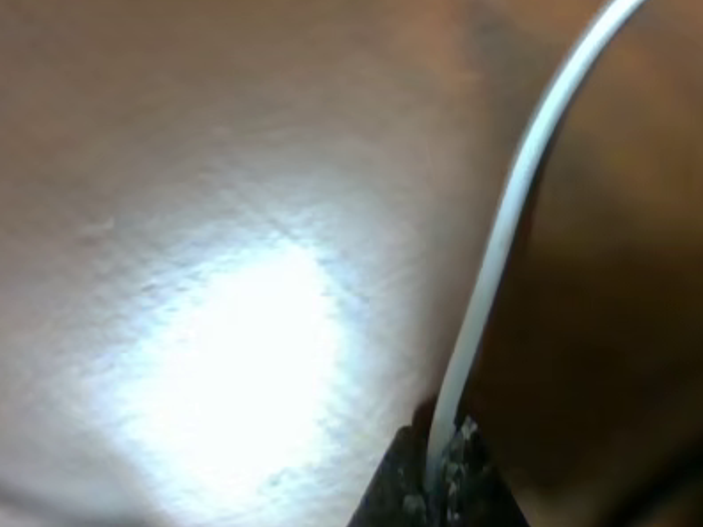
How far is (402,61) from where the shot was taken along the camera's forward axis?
8.4 centimetres

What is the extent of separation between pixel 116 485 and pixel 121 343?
0.029 meters

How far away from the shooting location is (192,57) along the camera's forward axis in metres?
0.091

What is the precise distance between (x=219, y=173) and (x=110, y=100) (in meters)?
0.020

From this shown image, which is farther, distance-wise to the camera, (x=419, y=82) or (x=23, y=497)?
(x=23, y=497)

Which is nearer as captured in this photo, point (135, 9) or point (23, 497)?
point (135, 9)

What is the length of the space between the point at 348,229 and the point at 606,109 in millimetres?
42

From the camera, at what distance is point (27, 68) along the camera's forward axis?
0.097m

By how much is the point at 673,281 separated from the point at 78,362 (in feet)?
0.334

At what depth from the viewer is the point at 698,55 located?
0.074m

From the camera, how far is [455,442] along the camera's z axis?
3.49 inches

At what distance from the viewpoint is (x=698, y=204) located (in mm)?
78

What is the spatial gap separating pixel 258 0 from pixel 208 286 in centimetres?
4.5

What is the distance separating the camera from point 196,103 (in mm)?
92

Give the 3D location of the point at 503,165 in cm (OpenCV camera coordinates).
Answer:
(2.3, -1.4, 8.4)

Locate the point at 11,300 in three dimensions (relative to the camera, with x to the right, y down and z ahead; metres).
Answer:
(-0.059, 0.007, 0.109)

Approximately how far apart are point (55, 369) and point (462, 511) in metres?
0.079

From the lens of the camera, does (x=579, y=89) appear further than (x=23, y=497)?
No

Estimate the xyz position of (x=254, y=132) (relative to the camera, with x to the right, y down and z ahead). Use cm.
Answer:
(-1.4, -2.0, 9.1)

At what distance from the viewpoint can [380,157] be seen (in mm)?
88

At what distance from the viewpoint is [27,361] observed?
0.365ft
